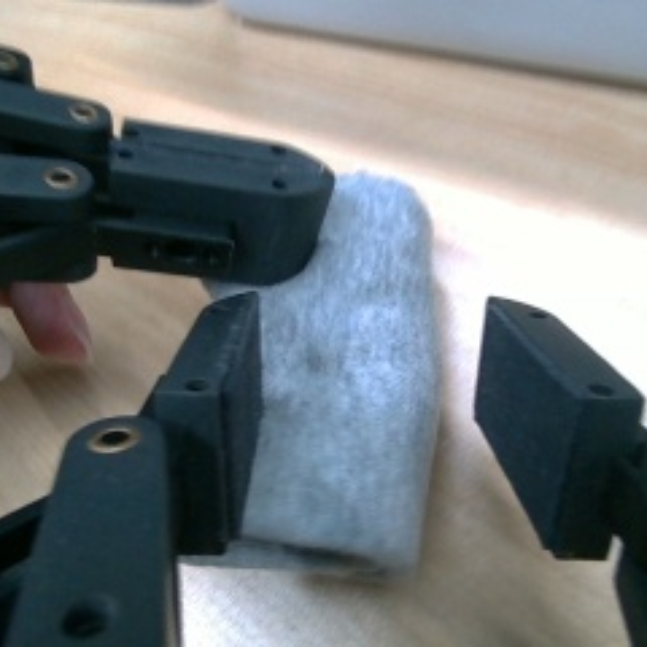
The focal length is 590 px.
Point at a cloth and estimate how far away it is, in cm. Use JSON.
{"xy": [349, 343], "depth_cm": 9.7}
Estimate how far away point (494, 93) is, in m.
0.172
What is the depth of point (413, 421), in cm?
9.2
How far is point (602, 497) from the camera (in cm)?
6.9
